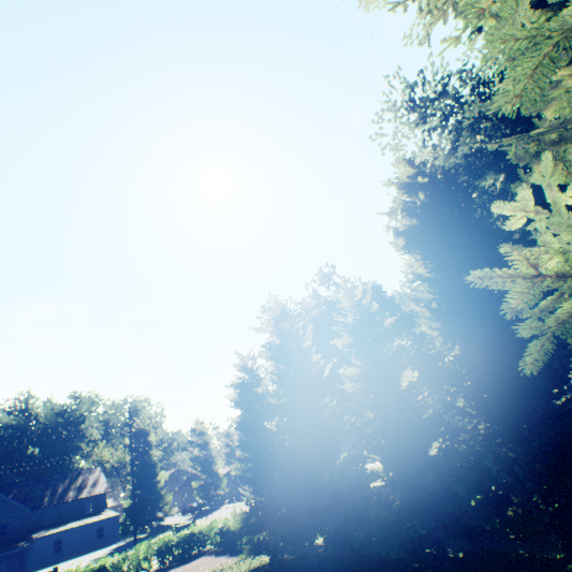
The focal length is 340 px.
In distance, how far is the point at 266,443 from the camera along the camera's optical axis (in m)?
20.8

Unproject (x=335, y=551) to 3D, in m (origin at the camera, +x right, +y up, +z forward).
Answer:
(2.24, -11.94, 14.66)

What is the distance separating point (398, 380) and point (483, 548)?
705 centimetres

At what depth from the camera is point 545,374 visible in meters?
10.7

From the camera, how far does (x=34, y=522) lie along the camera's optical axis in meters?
46.6

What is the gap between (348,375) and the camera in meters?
16.2

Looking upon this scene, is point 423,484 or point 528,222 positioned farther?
point 528,222

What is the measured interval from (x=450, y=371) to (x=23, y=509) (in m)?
61.1

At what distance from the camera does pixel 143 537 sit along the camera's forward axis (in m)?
45.1

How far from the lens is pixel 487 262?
12.3 m

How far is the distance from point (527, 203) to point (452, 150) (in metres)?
16.2

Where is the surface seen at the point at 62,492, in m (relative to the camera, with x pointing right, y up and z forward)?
(-33.85, -31.51, 51.24)

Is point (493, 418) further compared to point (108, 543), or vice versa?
point (108, 543)

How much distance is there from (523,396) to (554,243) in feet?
31.0

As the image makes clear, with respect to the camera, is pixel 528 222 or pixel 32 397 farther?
pixel 32 397

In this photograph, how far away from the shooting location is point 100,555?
126ft

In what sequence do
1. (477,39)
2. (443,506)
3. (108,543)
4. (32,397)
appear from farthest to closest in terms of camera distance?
(32,397) > (108,543) > (443,506) > (477,39)

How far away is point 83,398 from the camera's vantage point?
237 feet

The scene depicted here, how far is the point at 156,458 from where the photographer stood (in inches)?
1981

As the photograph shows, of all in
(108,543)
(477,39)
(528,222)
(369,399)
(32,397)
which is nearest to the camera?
(477,39)

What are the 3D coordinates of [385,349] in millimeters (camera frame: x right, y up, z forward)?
(4929, -3168, 16576)

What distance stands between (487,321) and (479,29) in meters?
9.08

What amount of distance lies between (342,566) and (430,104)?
26.3 m
